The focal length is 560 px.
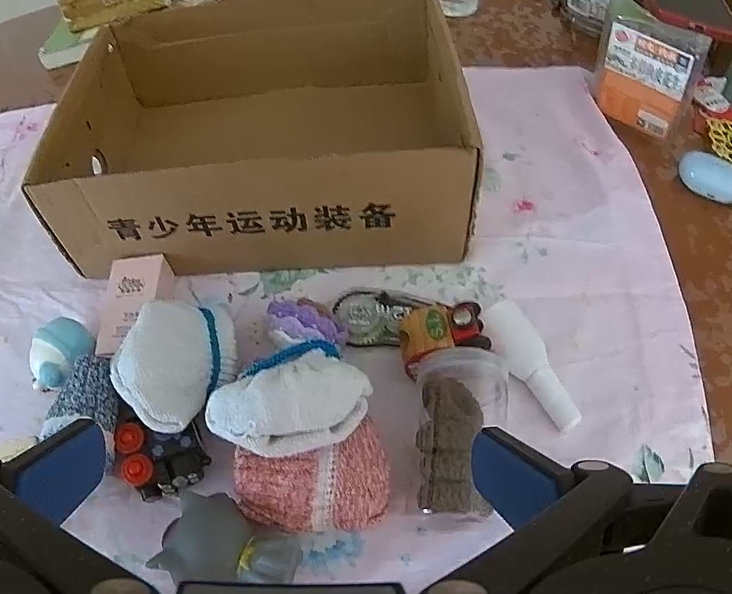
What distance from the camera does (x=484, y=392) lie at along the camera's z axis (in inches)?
11.72

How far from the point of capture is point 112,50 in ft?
1.450

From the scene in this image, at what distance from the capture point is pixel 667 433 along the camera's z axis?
0.317 meters

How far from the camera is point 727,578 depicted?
55mm

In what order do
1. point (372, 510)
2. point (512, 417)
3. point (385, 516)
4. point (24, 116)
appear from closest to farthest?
1. point (372, 510)
2. point (385, 516)
3. point (512, 417)
4. point (24, 116)

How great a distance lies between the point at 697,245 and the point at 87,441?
0.440 metres

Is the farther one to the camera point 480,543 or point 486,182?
point 486,182

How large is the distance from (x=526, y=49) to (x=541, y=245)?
0.881 feet

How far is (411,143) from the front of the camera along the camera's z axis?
46.3cm

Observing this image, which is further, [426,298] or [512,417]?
[426,298]

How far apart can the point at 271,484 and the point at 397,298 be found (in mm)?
148

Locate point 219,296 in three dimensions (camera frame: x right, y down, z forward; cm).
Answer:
(-10.1, -0.1, 38.8)

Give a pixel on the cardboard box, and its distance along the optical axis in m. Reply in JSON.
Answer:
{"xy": [264, 224], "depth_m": 0.355}

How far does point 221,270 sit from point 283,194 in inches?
3.66

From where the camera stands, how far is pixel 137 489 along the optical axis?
29.2cm

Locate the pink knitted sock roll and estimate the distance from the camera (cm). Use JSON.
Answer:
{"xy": [310, 479], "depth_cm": 28.3}

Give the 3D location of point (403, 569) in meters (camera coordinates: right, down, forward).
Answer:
(0.024, 0.148, 0.286)

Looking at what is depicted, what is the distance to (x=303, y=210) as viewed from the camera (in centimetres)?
34.5

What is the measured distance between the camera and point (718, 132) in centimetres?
45.6
